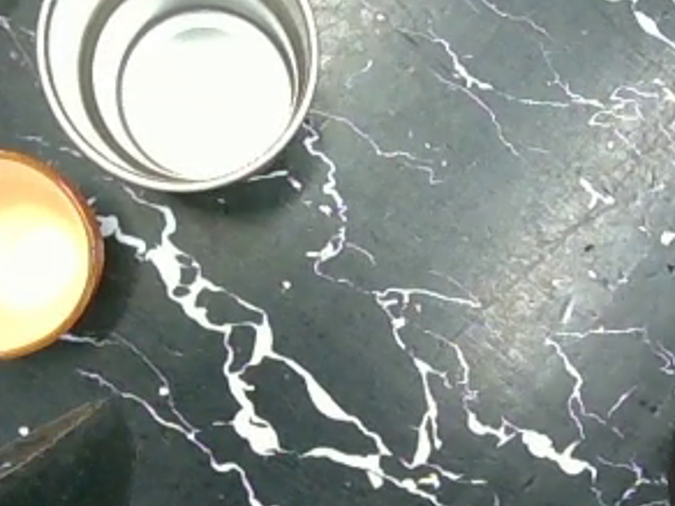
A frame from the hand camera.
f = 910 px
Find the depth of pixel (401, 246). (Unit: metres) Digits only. 0.347
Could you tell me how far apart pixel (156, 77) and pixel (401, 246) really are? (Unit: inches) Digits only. 4.3
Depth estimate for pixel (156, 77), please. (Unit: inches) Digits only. 13.5
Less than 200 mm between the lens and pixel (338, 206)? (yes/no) no
